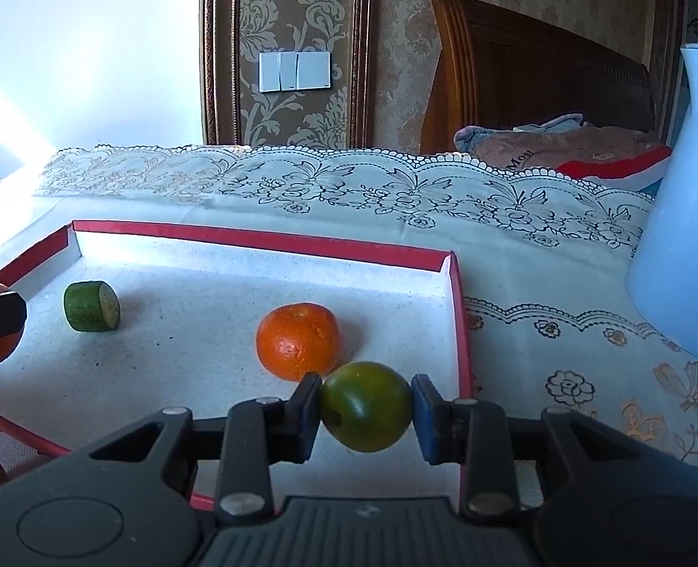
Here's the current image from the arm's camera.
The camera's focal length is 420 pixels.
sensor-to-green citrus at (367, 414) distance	13 cm.
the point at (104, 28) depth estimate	67 cm.
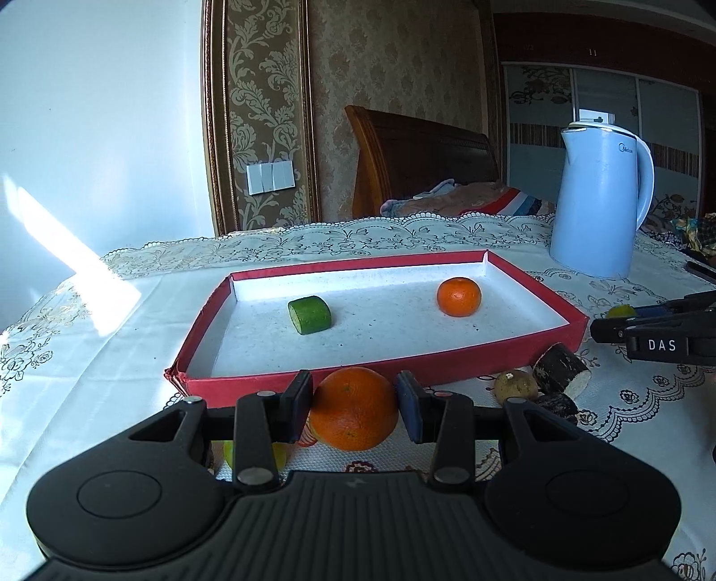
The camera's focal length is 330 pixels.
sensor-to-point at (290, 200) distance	108 cm.
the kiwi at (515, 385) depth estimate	20 cm.
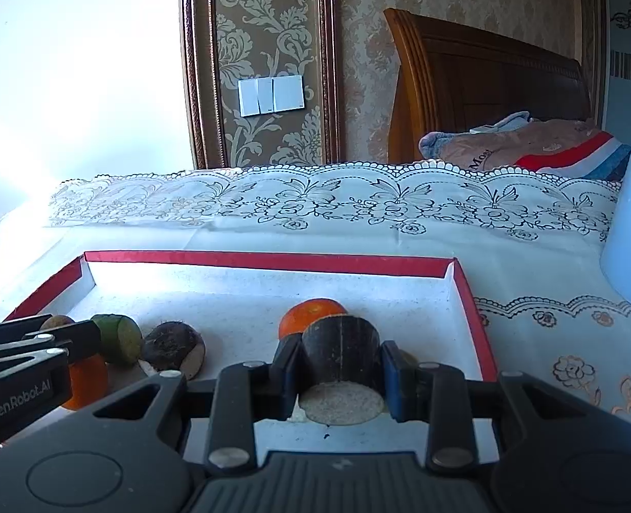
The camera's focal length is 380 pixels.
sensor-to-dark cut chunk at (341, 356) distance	12 cm.
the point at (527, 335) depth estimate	23 cm.
